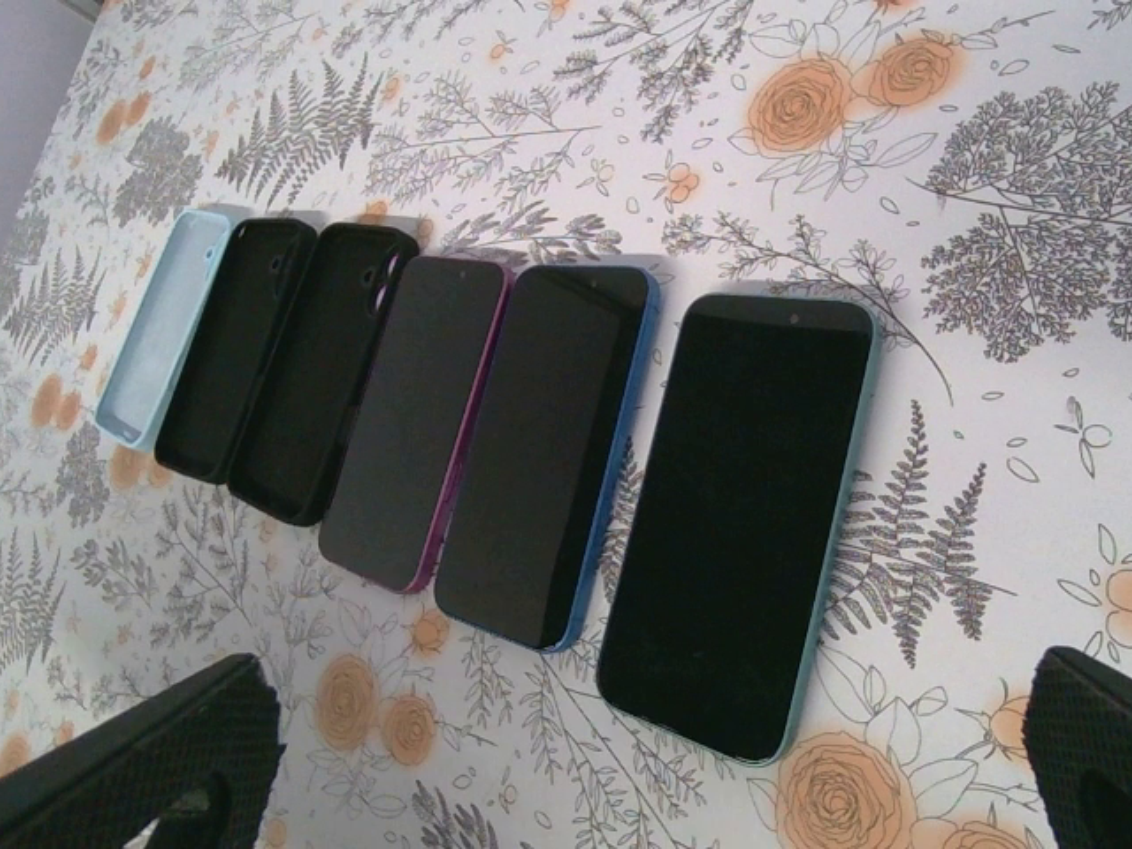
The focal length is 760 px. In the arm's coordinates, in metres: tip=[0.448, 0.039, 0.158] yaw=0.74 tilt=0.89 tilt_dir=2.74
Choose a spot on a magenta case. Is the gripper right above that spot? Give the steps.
Magenta case: pixel (413, 418)
Where the gripper would land: (902, 698)
Offset right in the picture ≈ -0.194 m
Offset up in the picture ≈ 0.116 m
Picture right, in the arm's axes = (cos(yaw), sin(yaw)) = (cos(0.74), sin(0.74)) = (0.738, 0.674)
Picture up, in the arm's axes = (-sin(yaw), cos(yaw)) = (-0.674, 0.738)
Move = offset right · picture right + offset up · picture up = -0.194 · (0.738, 0.674) + 0.116 · (-0.674, 0.738) = (-0.221, -0.045) m
Goal = tip + move = (0.448, 0.039) + (-0.221, -0.045) = (0.227, -0.006) m
Length of the move = √((-0.221)² + (-0.045)²) = 0.226 m
Lined up (within 0.02 m)? 0.226 ≥ 0.02, so no
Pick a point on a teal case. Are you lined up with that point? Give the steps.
Teal case: pixel (740, 513)
Where the gripper would land: (902, 698)
Offset right in the picture ≈ -0.042 m
Offset up in the picture ≈ 0.056 m
Picture right, in the arm's axes = (cos(yaw), sin(yaw)) = (cos(0.74), sin(0.74)) = (0.738, 0.674)
Picture up, in the arm's axes = (-sin(yaw), cos(yaw)) = (-0.674, 0.738)
Move = offset right · picture right + offset up · picture up = -0.042 · (0.738, 0.674) + 0.056 · (-0.674, 0.738) = (-0.069, 0.013) m
Goal = tip + move = (0.448, 0.039) + (-0.069, 0.013) = (0.379, 0.052) m
Length of the move = √((-0.069)² + 0.013²) = 0.070 m
Lined up (within 0.02 m)? 0.070 ≥ 0.02, so no
